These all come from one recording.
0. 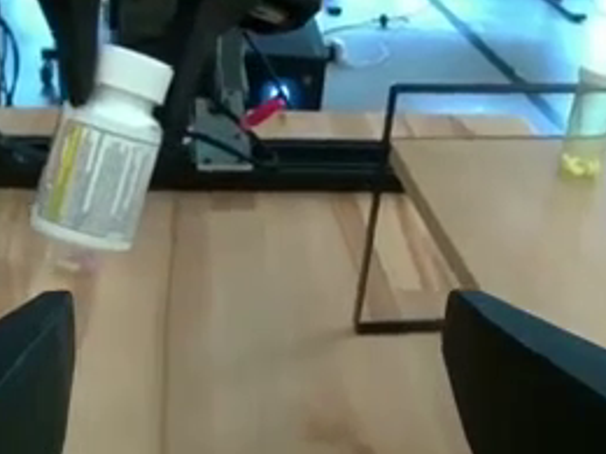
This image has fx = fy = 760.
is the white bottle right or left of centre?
left
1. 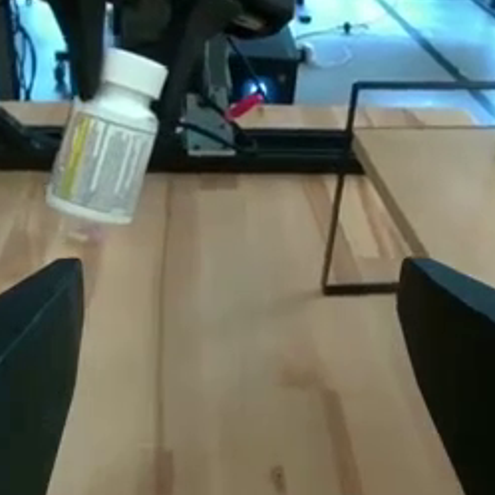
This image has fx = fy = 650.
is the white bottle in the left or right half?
left
